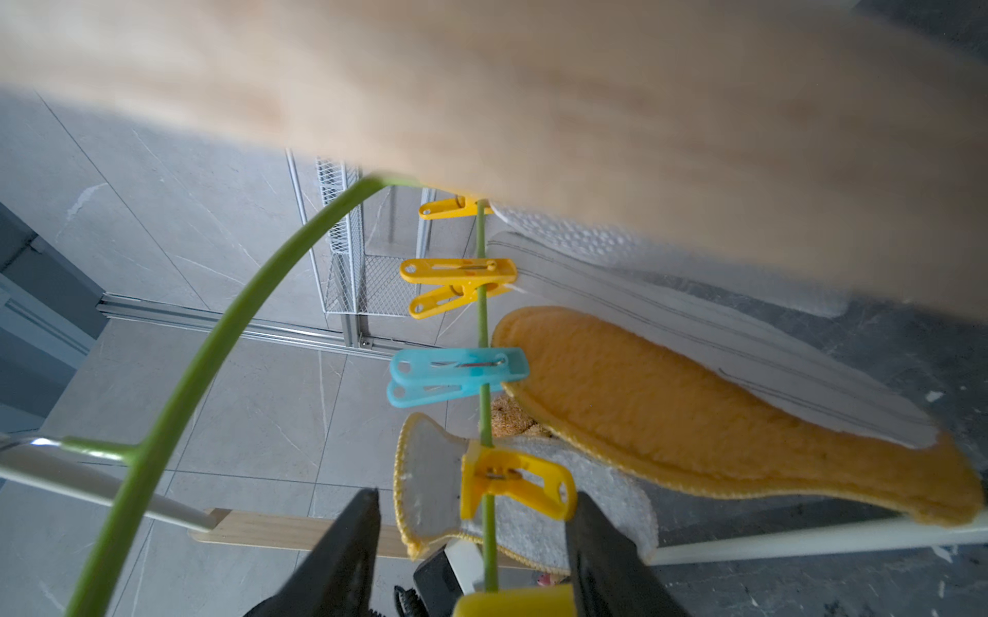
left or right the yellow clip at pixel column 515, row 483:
right
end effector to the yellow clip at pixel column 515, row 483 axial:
16 millimeters
